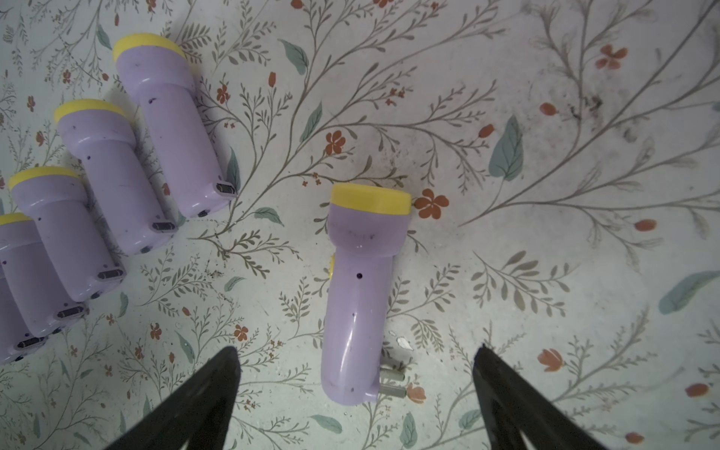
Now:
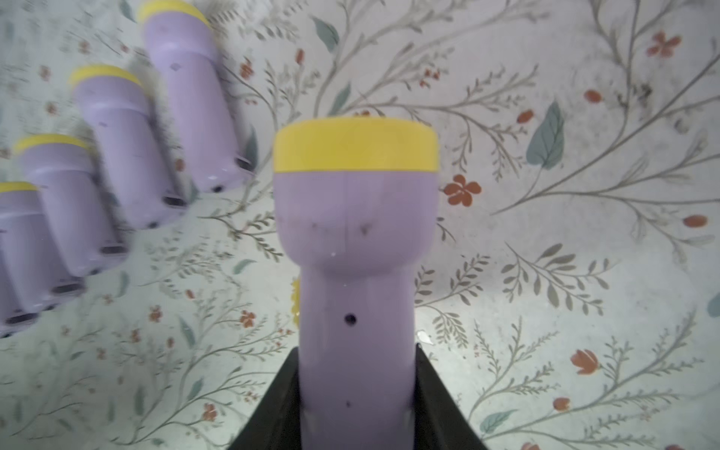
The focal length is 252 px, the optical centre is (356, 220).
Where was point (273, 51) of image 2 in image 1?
[247, 75]
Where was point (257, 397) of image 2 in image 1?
[255, 405]
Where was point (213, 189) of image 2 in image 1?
[199, 214]
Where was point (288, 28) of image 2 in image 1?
[259, 51]
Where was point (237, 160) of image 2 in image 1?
[219, 185]
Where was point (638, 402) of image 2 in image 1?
[600, 395]
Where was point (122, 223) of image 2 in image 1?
[116, 248]
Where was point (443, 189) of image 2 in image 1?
[414, 203]
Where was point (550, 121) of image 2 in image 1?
[510, 135]
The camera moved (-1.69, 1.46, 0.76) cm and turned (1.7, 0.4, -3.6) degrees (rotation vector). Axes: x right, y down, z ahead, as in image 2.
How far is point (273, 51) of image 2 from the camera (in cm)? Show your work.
In image 1: (247, 75)
Lens distortion: small, but non-square pixels can throw off triangulation
Estimated depth ≈ 19.0 cm
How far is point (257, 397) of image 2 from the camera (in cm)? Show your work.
In image 1: (255, 405)
Lens distortion: small, but non-square pixels can throw off triangulation
Estimated depth ≈ 19.7 cm
